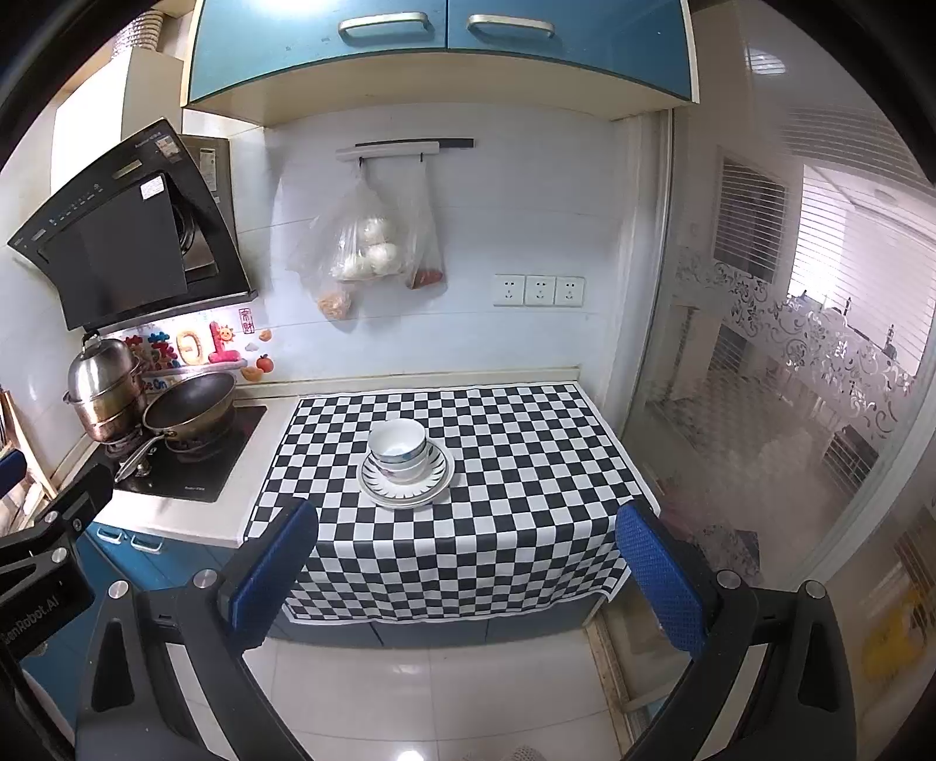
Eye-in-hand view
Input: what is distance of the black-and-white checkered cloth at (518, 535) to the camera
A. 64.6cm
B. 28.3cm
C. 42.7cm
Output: A
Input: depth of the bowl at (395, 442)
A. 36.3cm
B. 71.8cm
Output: B
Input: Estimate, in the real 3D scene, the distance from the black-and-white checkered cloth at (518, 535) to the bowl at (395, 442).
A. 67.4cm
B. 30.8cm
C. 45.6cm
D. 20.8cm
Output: B
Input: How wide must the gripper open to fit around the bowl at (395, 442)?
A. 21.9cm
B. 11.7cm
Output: B
